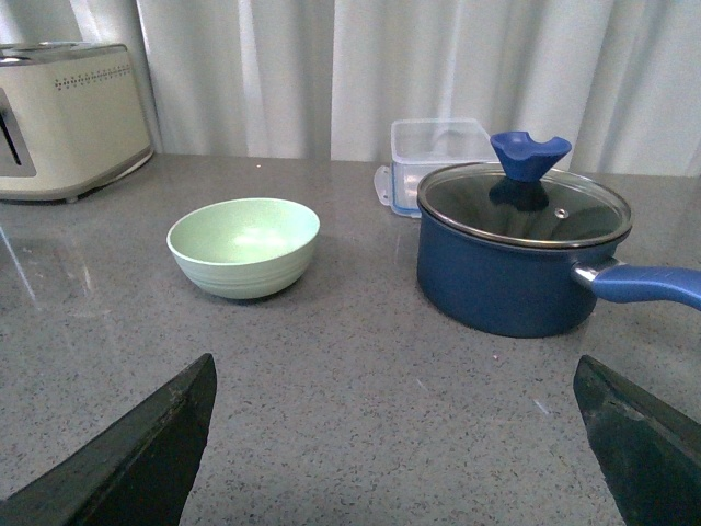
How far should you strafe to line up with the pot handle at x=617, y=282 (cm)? It comes to 16.2 cm right.
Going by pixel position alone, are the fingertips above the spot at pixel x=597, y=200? No.
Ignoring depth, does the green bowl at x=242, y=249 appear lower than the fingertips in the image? No.
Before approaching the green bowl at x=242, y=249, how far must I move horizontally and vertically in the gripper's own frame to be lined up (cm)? Move the gripper 11.9 cm left and 13.5 cm down.
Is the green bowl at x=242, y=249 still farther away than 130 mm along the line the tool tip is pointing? yes
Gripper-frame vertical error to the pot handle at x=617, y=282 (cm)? It's 7.7 cm down in the gripper's frame.
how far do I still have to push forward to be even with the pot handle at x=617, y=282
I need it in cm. That'd be 16.1 cm.
